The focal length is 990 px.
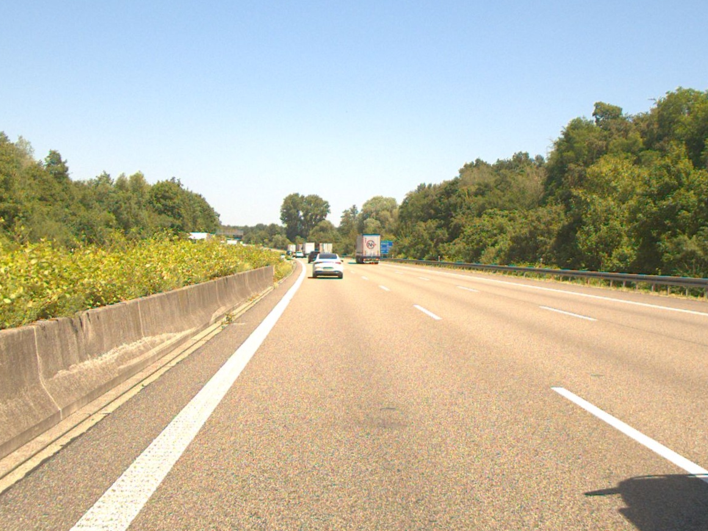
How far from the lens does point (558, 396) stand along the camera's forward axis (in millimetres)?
10705

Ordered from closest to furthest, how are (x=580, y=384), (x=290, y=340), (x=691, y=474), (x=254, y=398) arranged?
(x=691, y=474) → (x=254, y=398) → (x=580, y=384) → (x=290, y=340)

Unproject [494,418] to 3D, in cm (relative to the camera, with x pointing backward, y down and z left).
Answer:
(-931, 137, -132)

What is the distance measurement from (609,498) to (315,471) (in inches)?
80.5

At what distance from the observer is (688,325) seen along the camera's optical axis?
70.8ft

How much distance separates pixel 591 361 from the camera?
1418 cm

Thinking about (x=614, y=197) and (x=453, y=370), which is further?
(x=614, y=197)

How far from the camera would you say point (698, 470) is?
281 inches

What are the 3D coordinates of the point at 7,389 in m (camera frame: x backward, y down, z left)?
(-7.90, 0.95, 2.78)

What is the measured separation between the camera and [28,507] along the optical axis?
6.05 m

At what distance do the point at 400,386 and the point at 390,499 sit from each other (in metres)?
5.36

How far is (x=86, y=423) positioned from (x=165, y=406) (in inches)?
37.2

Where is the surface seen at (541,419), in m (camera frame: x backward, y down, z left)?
(-9.24, 1.37, -1.75)

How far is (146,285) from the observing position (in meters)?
14.8

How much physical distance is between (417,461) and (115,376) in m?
4.95

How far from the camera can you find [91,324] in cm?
1088

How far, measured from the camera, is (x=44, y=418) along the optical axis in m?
8.39

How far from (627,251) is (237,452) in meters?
53.7

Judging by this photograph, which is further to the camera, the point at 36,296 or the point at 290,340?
the point at 290,340

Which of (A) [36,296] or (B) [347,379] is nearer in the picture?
(A) [36,296]

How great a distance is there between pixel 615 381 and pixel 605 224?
55606mm

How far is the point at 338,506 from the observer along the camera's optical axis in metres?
6.00

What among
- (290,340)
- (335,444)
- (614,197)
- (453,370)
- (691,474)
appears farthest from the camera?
(614,197)
